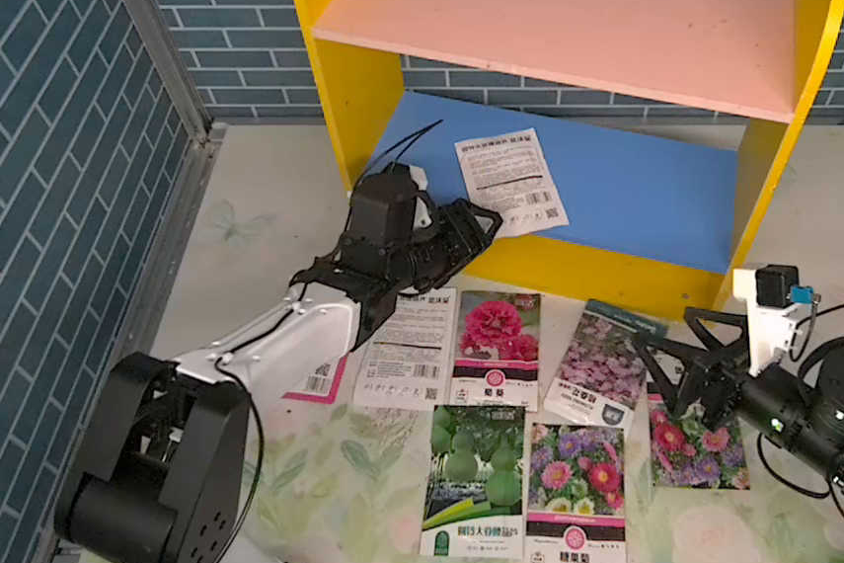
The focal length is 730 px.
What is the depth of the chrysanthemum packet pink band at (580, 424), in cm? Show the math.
Physical size ~ 11.6 cm
Edges: (532, 419), (627, 430)
Size in pixels = sqrt((627 - 532)**2 + (430 - 419)**2) = 96 px
Distance from the camera = focal length * physical size / size in pixels = 730 * 11.6 / 96 = 88.2 cm
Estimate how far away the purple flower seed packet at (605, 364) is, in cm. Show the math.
Physical size ~ 15.7 cm
Edges: (586, 418), (624, 310)
Size in pixels = sqrt((624 - 586)**2 + (418 - 310)**2) = 114 px
Distance from the camera = focal length * physical size / size in pixels = 730 * 15.7 / 114 = 100.5 cm
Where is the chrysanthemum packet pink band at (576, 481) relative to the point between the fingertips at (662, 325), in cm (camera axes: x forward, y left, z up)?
15.2, 7.1, -21.2
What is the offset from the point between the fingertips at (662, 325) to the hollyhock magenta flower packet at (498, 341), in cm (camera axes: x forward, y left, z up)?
27.3, 16.7, -7.3
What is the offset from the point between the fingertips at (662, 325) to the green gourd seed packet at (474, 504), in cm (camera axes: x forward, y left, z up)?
13.1, 19.0, -23.0
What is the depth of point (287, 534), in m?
0.823
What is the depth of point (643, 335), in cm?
66.3
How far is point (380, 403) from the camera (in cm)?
92.0
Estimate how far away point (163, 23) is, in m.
1.102
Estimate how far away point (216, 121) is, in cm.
125.9
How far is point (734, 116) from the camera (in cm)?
69.5
